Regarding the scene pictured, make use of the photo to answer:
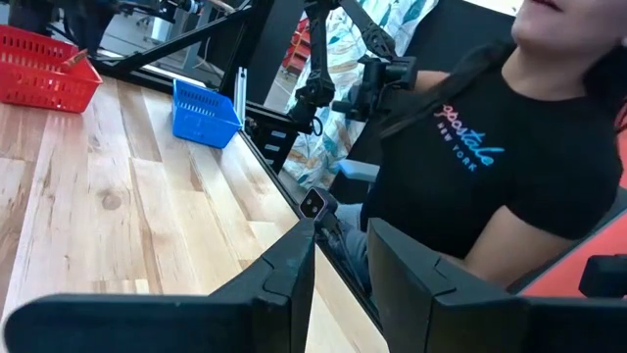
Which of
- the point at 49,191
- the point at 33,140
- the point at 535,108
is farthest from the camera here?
the point at 535,108

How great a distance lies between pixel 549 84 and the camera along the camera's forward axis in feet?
1.423

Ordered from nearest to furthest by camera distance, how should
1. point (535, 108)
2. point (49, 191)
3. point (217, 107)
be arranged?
point (49, 191)
point (535, 108)
point (217, 107)

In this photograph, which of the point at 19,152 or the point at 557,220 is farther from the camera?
the point at 557,220

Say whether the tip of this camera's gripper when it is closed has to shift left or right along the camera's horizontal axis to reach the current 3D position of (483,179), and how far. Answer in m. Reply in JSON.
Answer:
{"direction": "right", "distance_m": 0.226}

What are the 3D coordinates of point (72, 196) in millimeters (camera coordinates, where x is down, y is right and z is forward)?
(18, -245, 317)

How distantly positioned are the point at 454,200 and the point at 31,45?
2.214ft

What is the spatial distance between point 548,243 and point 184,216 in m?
0.456

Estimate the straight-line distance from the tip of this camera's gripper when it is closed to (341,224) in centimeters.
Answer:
36.2

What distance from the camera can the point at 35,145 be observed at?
13.96 inches

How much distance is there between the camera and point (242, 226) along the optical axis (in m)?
0.411

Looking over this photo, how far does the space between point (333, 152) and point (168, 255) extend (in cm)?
206.5

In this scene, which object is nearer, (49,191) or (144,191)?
(49,191)

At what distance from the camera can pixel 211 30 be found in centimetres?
65.6

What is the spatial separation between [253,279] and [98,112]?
0.544 m

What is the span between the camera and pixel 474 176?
0.450 metres

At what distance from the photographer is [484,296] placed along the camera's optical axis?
0.057m

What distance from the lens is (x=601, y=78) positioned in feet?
1.379

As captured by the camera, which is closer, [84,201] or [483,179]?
[84,201]

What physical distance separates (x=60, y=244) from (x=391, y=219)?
0.446 m

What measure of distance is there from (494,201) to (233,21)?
602 millimetres

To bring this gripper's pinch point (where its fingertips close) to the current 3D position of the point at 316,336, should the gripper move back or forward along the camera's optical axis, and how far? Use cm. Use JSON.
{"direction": "forward", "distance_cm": 20.4}

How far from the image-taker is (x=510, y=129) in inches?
17.19

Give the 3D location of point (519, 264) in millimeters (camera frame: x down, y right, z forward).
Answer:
(114, 273, 421)

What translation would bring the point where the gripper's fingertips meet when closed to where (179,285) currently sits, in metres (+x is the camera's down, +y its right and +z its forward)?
(0.078, -0.134, 0.178)

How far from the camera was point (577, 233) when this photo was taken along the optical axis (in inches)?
15.55

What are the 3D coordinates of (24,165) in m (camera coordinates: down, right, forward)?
(-0.014, -0.299, 0.323)
